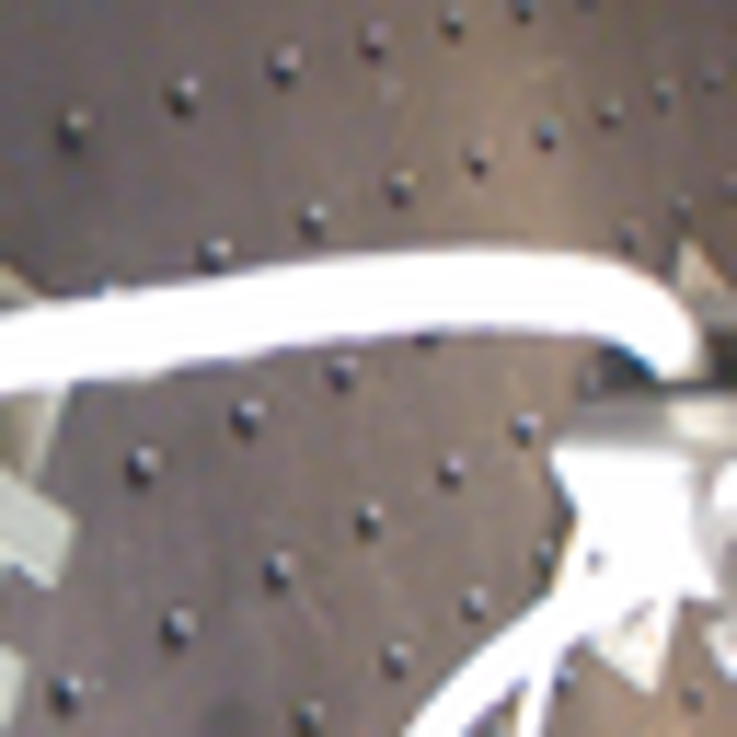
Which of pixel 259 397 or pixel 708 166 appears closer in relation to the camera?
pixel 259 397

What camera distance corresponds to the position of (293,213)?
0.907 feet

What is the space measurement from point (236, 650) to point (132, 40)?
101mm

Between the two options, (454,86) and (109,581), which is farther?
(454,86)

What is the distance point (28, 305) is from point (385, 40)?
10.7 cm

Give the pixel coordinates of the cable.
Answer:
(270, 305)

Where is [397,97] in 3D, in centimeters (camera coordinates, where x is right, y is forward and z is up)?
(0.7, 29.7, 5.0)

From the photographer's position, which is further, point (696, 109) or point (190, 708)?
point (696, 109)

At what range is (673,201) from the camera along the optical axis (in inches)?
14.29

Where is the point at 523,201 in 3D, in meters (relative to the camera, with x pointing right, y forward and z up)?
(0.041, 0.322, 0.033)

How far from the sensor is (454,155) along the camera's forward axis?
12.10 inches

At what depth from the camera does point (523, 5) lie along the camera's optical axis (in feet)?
1.08

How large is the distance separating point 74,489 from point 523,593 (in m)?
0.13

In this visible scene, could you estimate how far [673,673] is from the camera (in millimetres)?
355

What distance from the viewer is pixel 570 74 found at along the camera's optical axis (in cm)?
33.6

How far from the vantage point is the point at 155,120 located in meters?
0.26

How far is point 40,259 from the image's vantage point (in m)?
0.24

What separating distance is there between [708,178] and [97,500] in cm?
21.8
